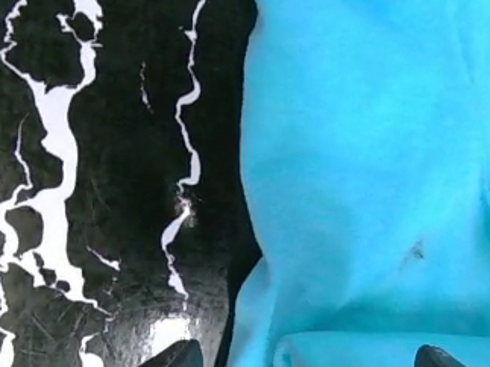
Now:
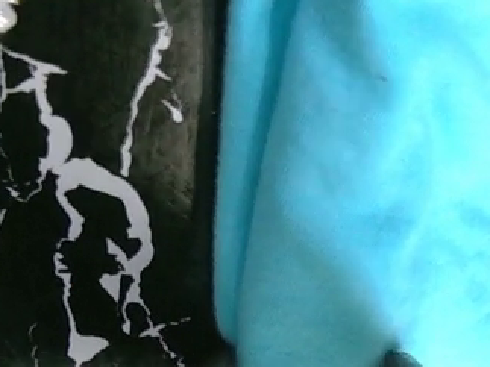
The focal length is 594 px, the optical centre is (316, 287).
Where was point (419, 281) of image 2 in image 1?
out of view
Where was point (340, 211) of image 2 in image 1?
out of view
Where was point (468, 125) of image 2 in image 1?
out of view
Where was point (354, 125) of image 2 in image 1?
out of view
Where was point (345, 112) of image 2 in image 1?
out of view
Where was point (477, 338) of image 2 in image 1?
out of view
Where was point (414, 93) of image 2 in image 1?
out of view
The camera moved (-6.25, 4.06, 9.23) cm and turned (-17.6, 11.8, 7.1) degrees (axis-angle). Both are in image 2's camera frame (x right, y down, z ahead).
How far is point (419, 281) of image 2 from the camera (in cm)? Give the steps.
In image 1: out of view, so can't triangulate
Depth ~ 14.5 cm
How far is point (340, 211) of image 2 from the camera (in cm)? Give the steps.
In image 1: out of view, so can't triangulate
Depth ~ 12.2 cm
